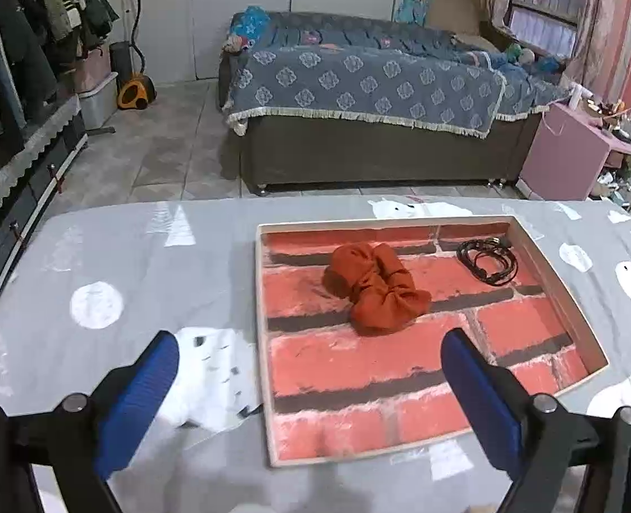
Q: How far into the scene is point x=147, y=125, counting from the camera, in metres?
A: 2.262
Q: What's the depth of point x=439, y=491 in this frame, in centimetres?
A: 20.9
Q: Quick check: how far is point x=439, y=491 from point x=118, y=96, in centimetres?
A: 322.2
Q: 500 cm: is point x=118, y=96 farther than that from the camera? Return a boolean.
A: false
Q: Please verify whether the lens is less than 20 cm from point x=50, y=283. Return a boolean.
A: false
